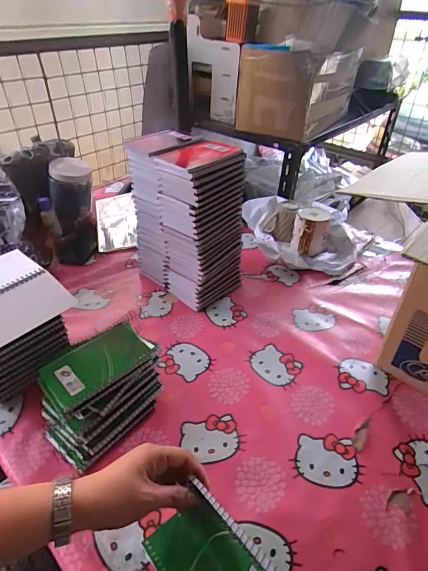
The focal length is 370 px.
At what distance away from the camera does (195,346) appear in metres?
0.642

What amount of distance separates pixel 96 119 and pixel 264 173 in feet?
2.024

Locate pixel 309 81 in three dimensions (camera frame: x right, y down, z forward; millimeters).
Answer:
(245, -523, 938)

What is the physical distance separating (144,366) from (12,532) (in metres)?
0.229

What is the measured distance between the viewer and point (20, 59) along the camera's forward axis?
0.853m

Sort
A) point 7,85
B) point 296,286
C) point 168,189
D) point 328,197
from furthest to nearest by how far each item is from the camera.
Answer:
1. point 328,197
2. point 7,85
3. point 296,286
4. point 168,189

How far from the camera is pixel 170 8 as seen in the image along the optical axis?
2.598ft

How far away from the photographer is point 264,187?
1.300 m

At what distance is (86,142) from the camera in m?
1.097

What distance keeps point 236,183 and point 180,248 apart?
152 millimetres

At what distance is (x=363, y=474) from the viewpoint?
473mm

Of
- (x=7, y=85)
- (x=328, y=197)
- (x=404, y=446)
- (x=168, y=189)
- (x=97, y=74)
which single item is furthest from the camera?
(x=328, y=197)

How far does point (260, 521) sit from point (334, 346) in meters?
0.314

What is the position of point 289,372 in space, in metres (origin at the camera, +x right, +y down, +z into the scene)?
(0.125, 0.143, 0.607)

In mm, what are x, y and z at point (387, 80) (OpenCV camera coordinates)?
(638, -753, 1348)

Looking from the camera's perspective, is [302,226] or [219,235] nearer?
[219,235]

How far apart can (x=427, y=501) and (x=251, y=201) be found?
77.3cm

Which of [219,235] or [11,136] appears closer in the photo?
[219,235]

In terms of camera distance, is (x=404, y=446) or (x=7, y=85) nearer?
(x=404, y=446)

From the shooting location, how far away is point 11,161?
2.723 feet

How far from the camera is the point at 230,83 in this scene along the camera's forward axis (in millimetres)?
1095

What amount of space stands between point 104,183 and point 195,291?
27.30 inches

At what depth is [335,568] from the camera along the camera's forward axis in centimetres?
39.5
